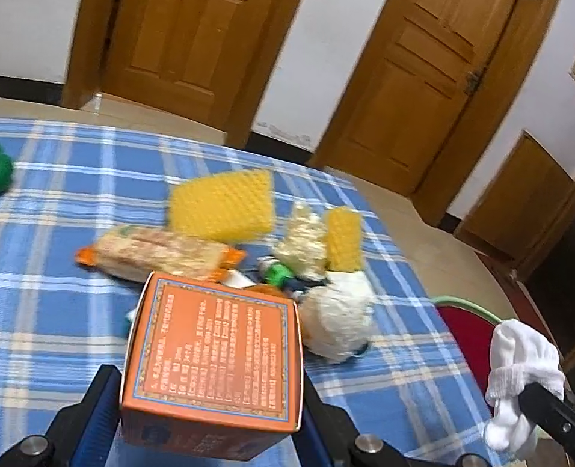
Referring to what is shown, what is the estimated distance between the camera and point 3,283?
0.18 meters

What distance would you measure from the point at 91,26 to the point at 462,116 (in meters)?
2.19

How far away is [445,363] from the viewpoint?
0.32m

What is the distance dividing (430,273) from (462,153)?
34.54 inches

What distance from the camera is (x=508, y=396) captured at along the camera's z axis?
0.17 metres

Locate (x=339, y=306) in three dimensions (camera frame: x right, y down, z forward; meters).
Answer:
(0.032, 0.043, 0.220)

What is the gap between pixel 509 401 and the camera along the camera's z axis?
0.555 ft

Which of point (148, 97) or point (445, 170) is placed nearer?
point (148, 97)

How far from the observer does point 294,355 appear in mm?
100

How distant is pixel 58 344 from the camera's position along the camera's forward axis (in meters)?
0.17

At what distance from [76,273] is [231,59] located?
1855mm

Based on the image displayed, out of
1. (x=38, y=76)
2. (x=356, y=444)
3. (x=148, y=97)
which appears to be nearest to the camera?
(x=356, y=444)

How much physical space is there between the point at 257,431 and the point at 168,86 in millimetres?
2096

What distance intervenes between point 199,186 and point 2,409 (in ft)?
0.71

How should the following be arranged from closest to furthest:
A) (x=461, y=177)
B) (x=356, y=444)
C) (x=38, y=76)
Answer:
1. (x=356, y=444)
2. (x=38, y=76)
3. (x=461, y=177)

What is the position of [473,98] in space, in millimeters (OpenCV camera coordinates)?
(1235, -878, 2065)

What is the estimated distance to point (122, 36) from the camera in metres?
1.71

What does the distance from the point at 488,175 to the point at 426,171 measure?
1.456ft

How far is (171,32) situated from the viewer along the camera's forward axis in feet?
5.65

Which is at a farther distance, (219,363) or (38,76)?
(38,76)

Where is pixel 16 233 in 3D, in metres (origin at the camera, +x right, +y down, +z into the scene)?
(-0.197, -0.005, 0.220)

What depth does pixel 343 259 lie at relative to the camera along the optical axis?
11.83 inches

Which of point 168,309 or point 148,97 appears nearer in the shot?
point 168,309
